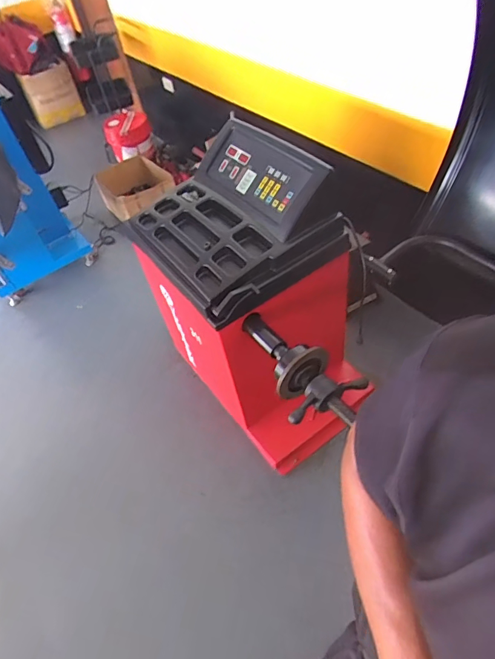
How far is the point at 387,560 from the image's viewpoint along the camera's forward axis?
0.405m

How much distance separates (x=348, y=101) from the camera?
1.673 m

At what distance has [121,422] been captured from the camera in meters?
1.822

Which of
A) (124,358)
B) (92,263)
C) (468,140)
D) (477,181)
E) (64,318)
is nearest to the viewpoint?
(468,140)

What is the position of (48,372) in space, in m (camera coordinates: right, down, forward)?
(-0.913, 0.195, 1.999)

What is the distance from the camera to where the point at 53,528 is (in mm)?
1563

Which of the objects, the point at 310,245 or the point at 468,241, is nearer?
the point at 310,245

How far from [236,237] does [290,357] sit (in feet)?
1.345

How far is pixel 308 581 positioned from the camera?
151.1 centimetres

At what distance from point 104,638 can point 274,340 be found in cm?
114.0

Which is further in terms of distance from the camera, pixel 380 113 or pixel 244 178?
pixel 380 113

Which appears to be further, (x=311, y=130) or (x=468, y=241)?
(x=311, y=130)

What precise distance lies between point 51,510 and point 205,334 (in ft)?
2.834

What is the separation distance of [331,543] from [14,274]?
195.6 cm

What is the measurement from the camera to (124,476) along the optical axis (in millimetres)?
1673

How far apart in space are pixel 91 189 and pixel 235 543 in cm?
216.1

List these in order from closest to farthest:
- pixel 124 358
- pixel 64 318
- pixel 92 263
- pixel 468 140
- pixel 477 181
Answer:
1. pixel 468 140
2. pixel 477 181
3. pixel 124 358
4. pixel 64 318
5. pixel 92 263

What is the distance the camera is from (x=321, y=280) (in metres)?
1.445

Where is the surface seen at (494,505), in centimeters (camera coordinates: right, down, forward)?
(12.9, 9.2, 22.9)

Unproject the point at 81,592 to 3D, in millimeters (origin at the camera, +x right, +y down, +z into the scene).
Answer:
(-563, 894, 1485)

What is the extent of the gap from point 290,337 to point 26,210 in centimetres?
148.5

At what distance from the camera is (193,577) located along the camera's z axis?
1.543 meters

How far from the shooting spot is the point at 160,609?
149.6 centimetres
